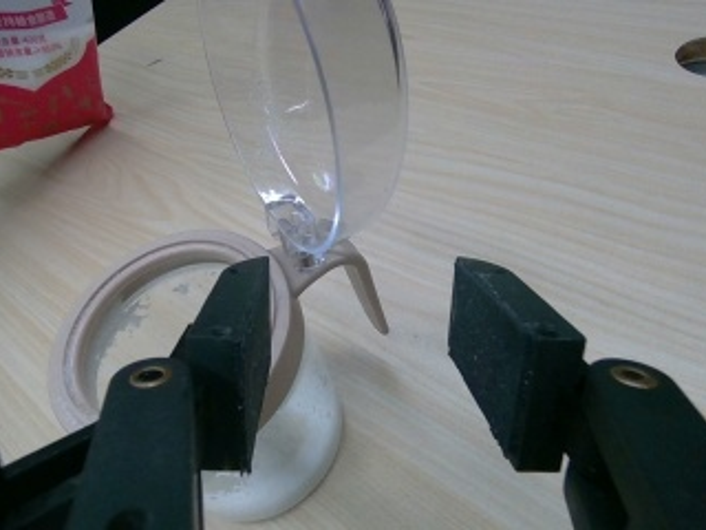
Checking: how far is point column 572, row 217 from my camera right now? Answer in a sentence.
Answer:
The camera is 263 mm from point column 572, row 217.
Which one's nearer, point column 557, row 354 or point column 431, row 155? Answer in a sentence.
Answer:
I'd say point column 557, row 354.
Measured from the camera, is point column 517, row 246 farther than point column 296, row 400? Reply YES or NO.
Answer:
YES.
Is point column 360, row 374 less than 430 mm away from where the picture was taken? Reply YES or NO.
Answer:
YES.
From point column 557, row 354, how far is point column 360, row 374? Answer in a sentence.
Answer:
It comes to 160 mm.
